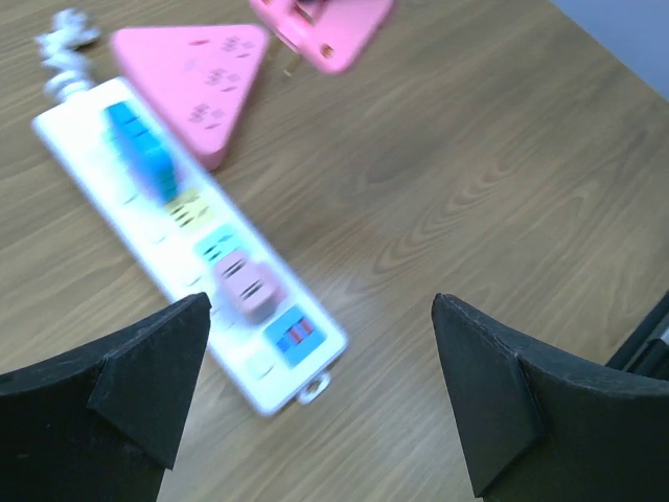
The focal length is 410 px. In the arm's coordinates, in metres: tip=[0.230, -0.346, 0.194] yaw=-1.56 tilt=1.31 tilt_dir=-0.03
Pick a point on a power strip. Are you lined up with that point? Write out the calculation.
Power strip: pixel (275, 344)
Spot straight below the gripper: (300, 366)
Error right in the image ≈ -0.018 m
Error up in the image ≈ 0.014 m
Image right, in the arm's axes = (cos(yaw), sin(yaw)) = (cos(-1.56), sin(-1.56)) = (0.011, -1.000)
Image up, in the arm's axes = (-sin(yaw), cos(yaw)) = (1.000, 0.011)
Move = error right × image right + error up × image up = -0.018 × (0.011, -1.000) + 0.014 × (1.000, 0.011) = (0.014, 0.018) m
Goal = tip + move = (0.230, -0.346) + (0.014, 0.018) = (0.244, -0.328) m
Distance to move = √(0.014² + 0.018²) = 0.023 m
Lined up (within 0.02 m)? 0.023 ≥ 0.02, so no
